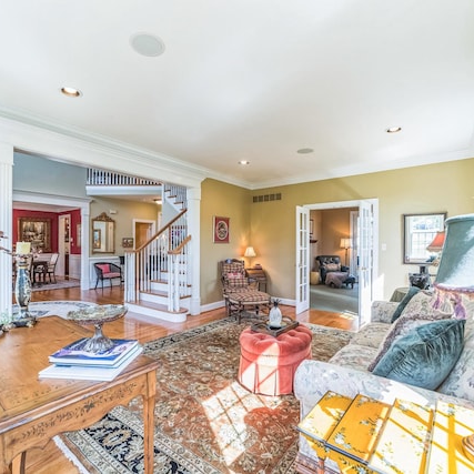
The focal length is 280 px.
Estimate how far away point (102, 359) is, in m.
1.165
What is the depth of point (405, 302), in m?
2.702
